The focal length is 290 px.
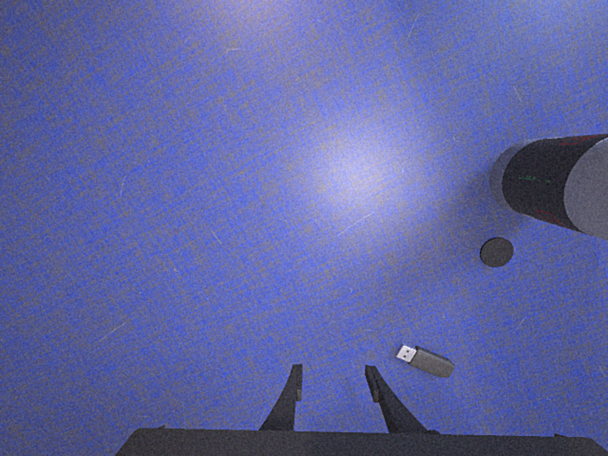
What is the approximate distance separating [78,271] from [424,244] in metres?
0.281

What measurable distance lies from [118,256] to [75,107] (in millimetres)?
115

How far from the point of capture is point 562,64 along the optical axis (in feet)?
0.602

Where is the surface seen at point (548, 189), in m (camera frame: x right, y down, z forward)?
(0.126, -0.020, 0.150)

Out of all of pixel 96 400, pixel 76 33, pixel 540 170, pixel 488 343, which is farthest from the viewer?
pixel 96 400

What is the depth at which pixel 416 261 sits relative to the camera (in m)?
0.221

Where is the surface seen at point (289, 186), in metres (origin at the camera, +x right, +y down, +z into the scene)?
(-0.011, -0.030, 0.214)

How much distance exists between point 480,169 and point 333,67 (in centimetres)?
12.3

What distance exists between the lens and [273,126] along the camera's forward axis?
0.204m

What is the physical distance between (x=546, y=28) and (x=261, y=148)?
19.5cm

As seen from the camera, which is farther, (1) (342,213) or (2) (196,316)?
(2) (196,316)

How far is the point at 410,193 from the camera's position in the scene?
8.23 inches

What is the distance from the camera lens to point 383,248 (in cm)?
22.0

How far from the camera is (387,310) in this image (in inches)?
9.16

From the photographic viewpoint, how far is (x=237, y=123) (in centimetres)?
20.5

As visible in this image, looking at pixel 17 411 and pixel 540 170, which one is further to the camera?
pixel 17 411

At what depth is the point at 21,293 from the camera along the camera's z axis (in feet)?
0.824
